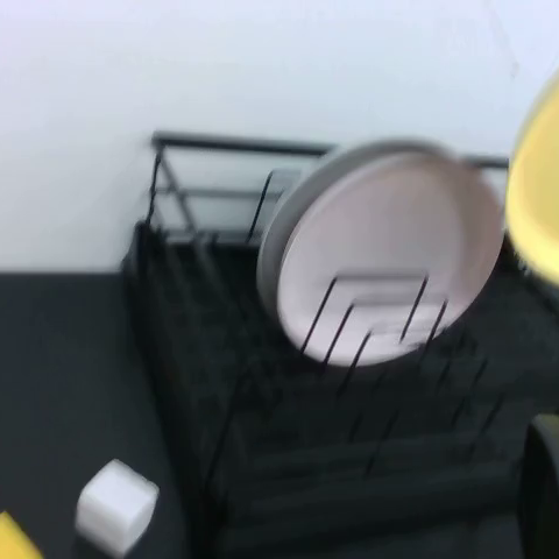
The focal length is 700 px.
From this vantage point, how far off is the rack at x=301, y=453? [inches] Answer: 19.5
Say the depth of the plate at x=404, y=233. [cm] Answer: 53.9
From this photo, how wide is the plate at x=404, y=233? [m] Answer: 0.183
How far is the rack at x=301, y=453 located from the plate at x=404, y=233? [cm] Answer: 18.3
